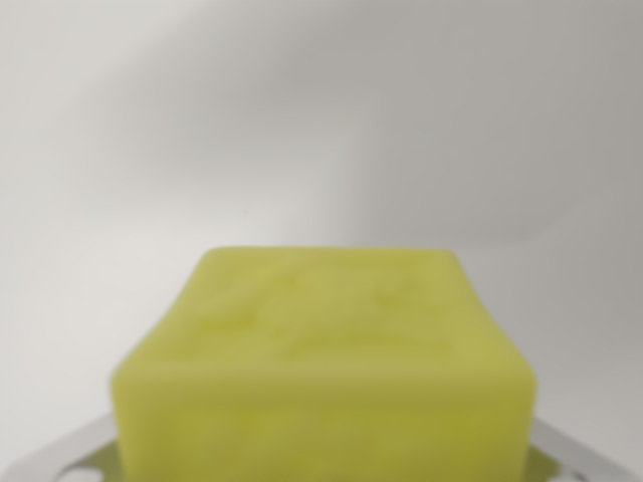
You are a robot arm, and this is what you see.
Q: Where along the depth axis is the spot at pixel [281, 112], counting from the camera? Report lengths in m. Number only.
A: 0.163
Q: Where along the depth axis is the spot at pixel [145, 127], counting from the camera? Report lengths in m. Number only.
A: 0.165
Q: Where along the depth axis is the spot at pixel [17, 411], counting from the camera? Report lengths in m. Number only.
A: 0.197
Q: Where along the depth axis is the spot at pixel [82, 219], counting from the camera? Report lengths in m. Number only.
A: 0.174
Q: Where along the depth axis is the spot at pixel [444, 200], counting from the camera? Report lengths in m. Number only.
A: 0.170
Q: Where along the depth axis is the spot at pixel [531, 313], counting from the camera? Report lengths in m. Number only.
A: 0.182
